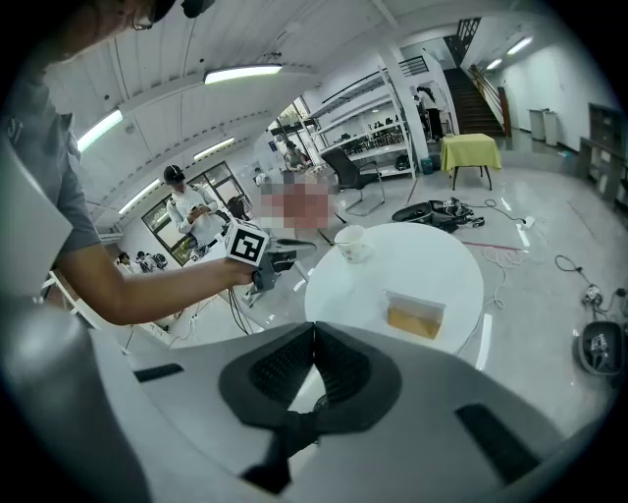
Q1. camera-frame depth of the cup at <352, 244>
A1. Its depth is about 40.3 centimeters.

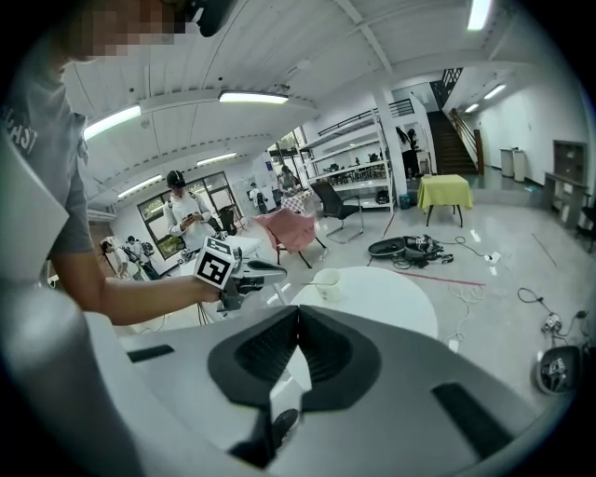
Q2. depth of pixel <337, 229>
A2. Its depth is about 253.9 centimeters.

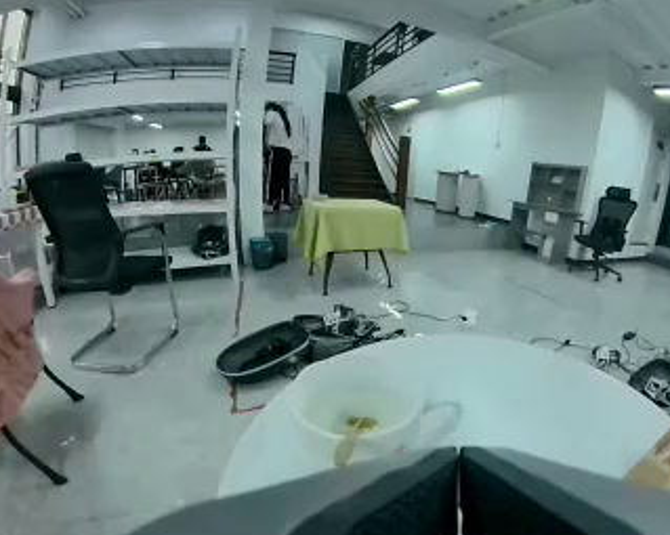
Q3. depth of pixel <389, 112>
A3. Its depth is about 617.0 centimeters.

